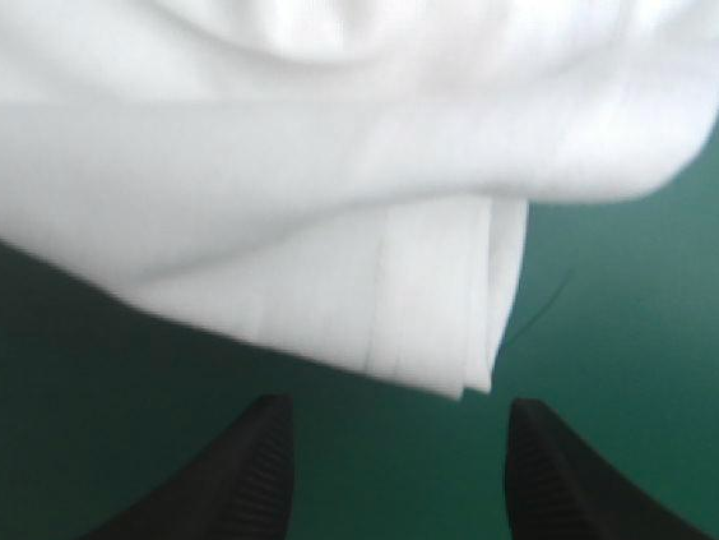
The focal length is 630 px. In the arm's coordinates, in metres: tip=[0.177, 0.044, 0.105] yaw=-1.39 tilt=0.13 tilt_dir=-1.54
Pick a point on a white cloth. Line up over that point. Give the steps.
White cloth: at (302, 178)
Where the gripper would land: (381, 358)
Error right in the image ≈ -0.017 m
Error up in the image ≈ 0.045 m
Image right, in the arm's axes = (cos(yaw), sin(yaw)) = (cos(-1.39), sin(-1.39)) = (0.180, -0.984)
Image up, in the arm's axes = (-sin(yaw), cos(yaw)) = (0.984, 0.180)
Move = error right × image right + error up × image up = -0.017 × (0.180, -0.984) + 0.045 × (0.984, 0.180) = (0.041, 0.025) m
Target = tip + move = (0.177, 0.044) + (0.041, 0.025) = (0.218, 0.069) m
Distance to move = √(0.041² + 0.025²) = 0.048 m
Lined up to begin with (within 0.02 m)? 0.048 ≥ 0.02, so no
